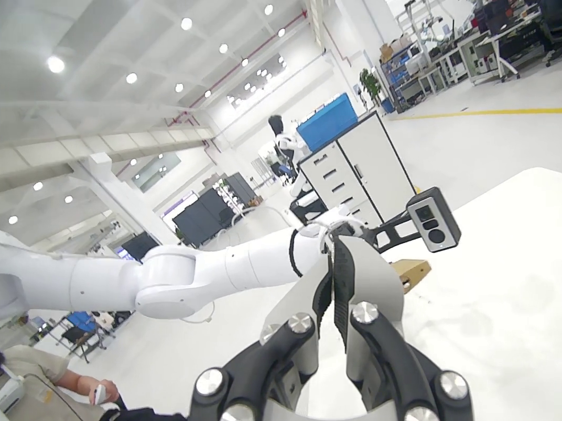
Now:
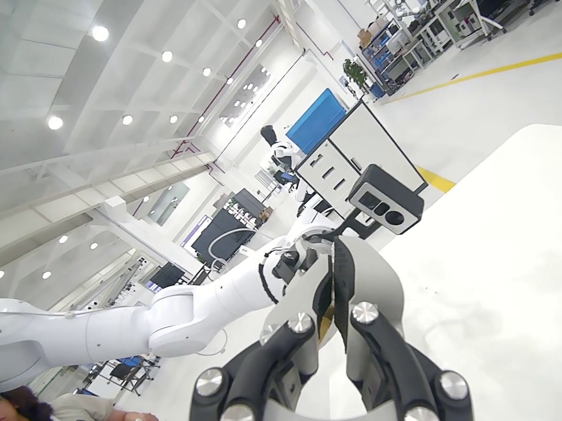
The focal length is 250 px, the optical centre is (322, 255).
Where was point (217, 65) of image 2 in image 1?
[236, 44]
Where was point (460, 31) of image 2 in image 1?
[477, 67]
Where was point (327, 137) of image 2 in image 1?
[336, 140]
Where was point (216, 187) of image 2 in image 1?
[209, 165]
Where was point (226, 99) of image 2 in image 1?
[237, 80]
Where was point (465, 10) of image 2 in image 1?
[486, 48]
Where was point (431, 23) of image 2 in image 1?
[451, 53]
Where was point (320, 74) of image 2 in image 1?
[335, 77]
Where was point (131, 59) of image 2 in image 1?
[150, 17]
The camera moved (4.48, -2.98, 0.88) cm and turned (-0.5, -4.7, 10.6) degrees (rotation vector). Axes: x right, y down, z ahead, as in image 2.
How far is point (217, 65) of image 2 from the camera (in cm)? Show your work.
Same point in image 1: (236, 44)
Lens distortion: too large to triangulate
Estimated depth ≈ 517.5 cm
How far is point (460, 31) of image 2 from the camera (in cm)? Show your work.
Same point in image 1: (477, 67)
Lens distortion: too large to triangulate
Estimated depth ≈ 420.8 cm
